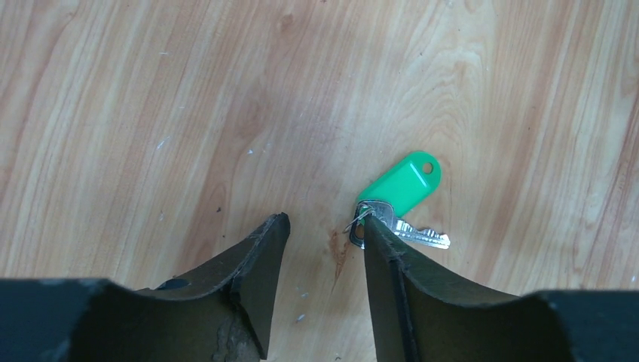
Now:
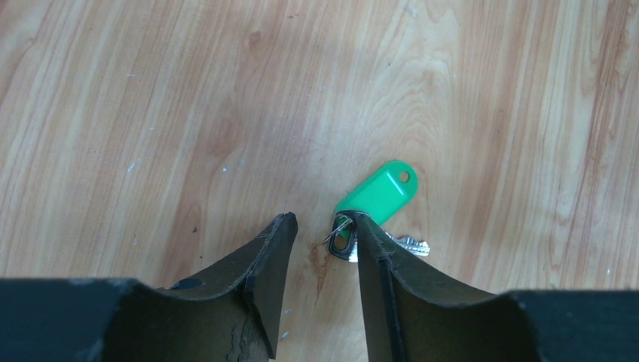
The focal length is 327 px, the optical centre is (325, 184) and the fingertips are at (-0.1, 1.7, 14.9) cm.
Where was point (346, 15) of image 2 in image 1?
[380, 1]
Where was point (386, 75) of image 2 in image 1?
[417, 64]
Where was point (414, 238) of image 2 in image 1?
[434, 231]
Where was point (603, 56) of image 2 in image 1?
out of view
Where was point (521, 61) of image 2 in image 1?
[558, 56]
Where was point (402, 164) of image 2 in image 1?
[426, 155]
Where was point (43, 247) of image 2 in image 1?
[75, 217]
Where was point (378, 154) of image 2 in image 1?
[404, 145]
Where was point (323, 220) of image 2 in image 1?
[345, 208]
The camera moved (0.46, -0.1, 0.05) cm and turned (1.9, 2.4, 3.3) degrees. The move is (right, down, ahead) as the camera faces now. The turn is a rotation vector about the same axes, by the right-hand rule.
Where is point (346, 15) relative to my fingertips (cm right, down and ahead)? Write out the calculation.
Same point in image 1: (380, 1)
Lens distortion: small
Without the rotation = (380, 1) rotated by (-1.9, -2.4, -3.3) degrees = (355, 14)
Parallax in x = 355 - 346 = 9 px, too small to triangulate
Depth by eye ≈ 16.4 cm
Right of the camera = (x - centre x) * depth / focal length = (346 - 325) * 16.4 / 327 = 1.1 cm
Down from the camera = (y - centre y) * depth / focal length = (15 - 184) * 16.4 / 327 = -8.5 cm
Offset = (right, down, depth) - fingertips = (1.1, -8.5, 16.4) - (-0.1, 1.7, 14.9) = (1.2, -10.2, 1.5) cm
Would closing now pinch that exact spot? no
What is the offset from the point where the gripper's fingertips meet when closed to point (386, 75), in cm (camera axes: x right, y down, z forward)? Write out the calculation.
Same point in image 1: (417, 64)
Lens distortion: small
Without the rotation = (417, 64) rotated by (-1.9, -2.4, -3.3) degrees = (395, 73)
Parallax in x = 395 - 386 = 9 px, too small to triangulate
Depth by eye ≈ 16.6 cm
Right of the camera = (x - centre x) * depth / focal length = (386 - 325) * 16.6 / 327 = 3.1 cm
Down from the camera = (y - centre y) * depth / focal length = (75 - 184) * 16.6 / 327 = -5.5 cm
Offset = (right, down, depth) - fingertips = (3.1, -5.5, 16.6) - (-0.1, 1.7, 14.9) = (3.2, -7.2, 1.7) cm
Would closing now pinch that exact spot? no
